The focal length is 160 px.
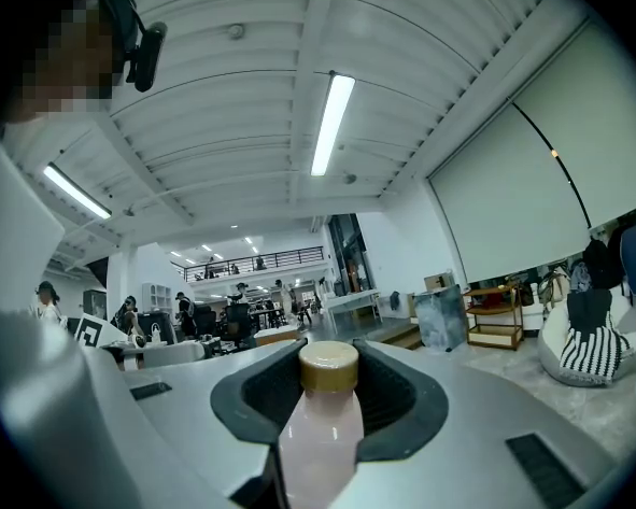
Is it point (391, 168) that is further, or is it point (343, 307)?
point (343, 307)

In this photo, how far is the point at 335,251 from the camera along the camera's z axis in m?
5.609

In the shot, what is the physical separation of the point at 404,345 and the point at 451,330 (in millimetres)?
742

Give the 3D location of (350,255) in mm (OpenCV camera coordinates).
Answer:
(1083, 34, 5353)

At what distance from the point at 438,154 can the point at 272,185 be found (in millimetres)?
2604

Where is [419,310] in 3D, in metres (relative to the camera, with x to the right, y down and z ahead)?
(1.483, 0.822, 2.049)

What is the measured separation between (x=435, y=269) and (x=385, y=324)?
150.0 cm

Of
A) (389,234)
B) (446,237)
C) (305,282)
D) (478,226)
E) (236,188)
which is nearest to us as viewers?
(478,226)

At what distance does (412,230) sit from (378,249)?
1.285m

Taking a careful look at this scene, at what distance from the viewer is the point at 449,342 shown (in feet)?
5.028

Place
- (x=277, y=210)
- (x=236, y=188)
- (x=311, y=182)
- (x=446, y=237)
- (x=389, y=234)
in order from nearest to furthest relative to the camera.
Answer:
(x=446, y=237) < (x=236, y=188) < (x=311, y=182) < (x=277, y=210) < (x=389, y=234)

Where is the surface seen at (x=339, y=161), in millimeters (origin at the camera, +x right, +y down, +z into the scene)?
(311, -1411, 2266)

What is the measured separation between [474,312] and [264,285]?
5.795 m

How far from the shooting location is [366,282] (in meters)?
4.903

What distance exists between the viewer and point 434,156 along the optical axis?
1.874 m

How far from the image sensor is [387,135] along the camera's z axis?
1.842 m

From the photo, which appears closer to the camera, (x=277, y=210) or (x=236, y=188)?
(x=236, y=188)

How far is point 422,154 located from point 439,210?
94.9cm

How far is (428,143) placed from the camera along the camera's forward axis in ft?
6.171

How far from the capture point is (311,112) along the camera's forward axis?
4.745 feet

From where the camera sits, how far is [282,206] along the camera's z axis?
9.695 feet

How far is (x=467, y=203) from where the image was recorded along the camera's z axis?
173.1 cm

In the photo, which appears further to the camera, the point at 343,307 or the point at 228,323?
the point at 343,307
